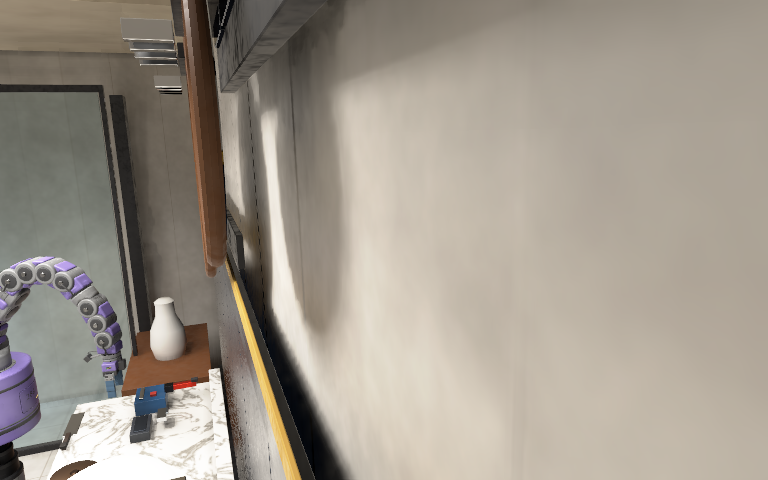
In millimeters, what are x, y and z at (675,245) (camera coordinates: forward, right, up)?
(176, 99, -2)

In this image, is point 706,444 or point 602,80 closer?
point 706,444

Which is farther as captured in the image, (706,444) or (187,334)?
(187,334)

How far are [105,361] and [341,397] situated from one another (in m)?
1.678

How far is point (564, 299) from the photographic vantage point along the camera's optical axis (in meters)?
0.234

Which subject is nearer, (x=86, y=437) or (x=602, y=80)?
(x=602, y=80)

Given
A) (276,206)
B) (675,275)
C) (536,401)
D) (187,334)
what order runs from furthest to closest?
1. (187,334)
2. (276,206)
3. (536,401)
4. (675,275)

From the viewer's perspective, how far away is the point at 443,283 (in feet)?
1.149

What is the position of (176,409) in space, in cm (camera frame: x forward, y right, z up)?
(220.1, -88.0, -71.9)

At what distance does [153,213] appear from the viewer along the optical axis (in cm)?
389.0

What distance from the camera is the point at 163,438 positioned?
6.532ft

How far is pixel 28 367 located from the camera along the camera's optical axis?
2.057 m

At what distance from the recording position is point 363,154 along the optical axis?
0.487 meters

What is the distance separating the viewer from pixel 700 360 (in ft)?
0.563

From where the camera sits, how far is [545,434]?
0.257 metres

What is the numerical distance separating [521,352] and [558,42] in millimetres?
151

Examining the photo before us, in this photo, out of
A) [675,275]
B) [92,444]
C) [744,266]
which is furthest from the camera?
[92,444]

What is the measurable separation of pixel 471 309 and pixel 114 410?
7.677 ft

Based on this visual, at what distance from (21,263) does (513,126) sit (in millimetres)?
2141

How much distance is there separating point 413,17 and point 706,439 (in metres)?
0.298

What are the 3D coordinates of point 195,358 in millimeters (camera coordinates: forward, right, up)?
(3280, -1192, -749)

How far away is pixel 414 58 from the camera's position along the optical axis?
1.182 ft

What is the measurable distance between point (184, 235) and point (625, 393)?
412.7 cm
